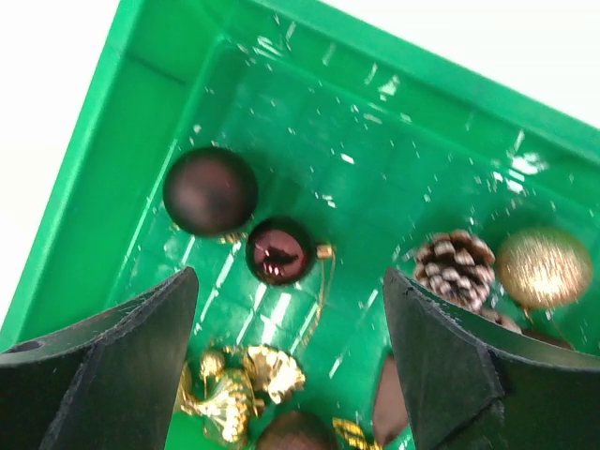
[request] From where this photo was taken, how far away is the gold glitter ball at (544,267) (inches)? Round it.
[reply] 6 inches
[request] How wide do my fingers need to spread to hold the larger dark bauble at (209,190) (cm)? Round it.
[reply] 5 centimetres
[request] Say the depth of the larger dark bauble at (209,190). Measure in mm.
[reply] 169 millimetres
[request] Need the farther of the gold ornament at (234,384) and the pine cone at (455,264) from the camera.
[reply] the gold ornament
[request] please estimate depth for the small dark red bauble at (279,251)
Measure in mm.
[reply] 177 millimetres
